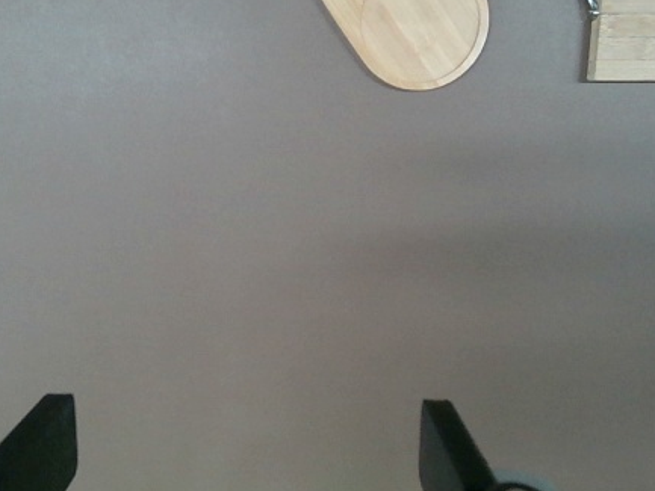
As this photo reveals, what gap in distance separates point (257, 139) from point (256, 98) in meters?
0.042

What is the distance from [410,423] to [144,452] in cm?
31.6

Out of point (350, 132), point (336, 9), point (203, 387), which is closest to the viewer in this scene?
point (336, 9)

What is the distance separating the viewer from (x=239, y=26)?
57.7cm

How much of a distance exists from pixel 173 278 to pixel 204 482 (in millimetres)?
258

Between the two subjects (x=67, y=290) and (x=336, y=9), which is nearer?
(x=336, y=9)

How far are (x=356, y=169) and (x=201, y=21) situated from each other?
0.220m

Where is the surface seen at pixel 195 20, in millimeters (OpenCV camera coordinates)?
(-133, -228, 573)

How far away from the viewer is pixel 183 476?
707 mm

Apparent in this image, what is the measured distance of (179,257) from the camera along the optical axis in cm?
63.6

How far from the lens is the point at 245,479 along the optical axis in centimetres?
71.3

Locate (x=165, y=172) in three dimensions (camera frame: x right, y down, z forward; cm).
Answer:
(-17.3, -7.7, 61.1)

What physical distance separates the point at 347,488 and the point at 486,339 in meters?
0.246

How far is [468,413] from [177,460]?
346mm

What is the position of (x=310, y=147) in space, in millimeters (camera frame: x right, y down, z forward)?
(-18, -104, 615)

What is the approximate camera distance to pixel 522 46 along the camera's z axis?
0.602 meters

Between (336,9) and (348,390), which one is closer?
(336,9)

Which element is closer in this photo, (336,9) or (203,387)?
(336,9)

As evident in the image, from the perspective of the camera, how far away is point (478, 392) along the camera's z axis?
2.295ft

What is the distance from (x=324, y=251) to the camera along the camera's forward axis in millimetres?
645

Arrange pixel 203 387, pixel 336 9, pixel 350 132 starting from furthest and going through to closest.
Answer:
pixel 203 387 → pixel 350 132 → pixel 336 9

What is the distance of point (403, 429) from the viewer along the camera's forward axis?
0.707m

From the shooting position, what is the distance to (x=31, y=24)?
56.3 cm
